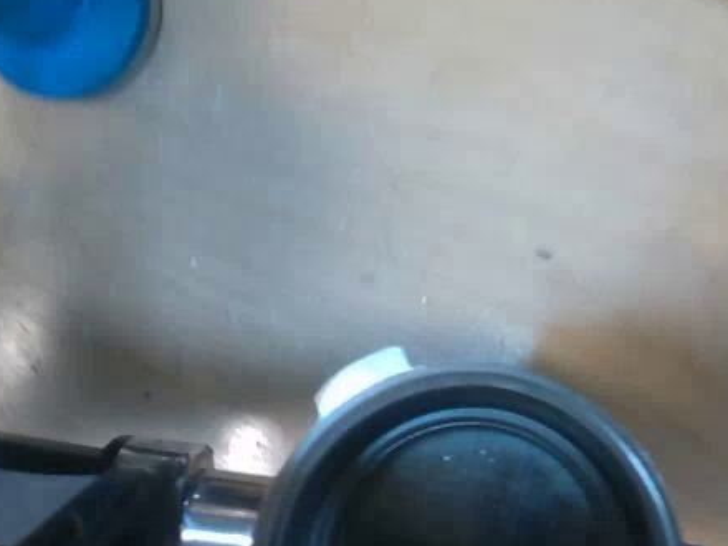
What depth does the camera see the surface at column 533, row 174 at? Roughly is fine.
Its depth is about 25 centimetres.
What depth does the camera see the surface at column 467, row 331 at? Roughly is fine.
Its depth is about 26 centimetres.
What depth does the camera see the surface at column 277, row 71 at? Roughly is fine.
Its depth is about 27 centimetres.
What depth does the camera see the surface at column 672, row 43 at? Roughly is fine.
Its depth is about 25 centimetres.
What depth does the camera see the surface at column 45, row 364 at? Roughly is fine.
Its depth is about 29 centimetres.
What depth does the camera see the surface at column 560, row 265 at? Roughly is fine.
Its depth is about 25 centimetres.
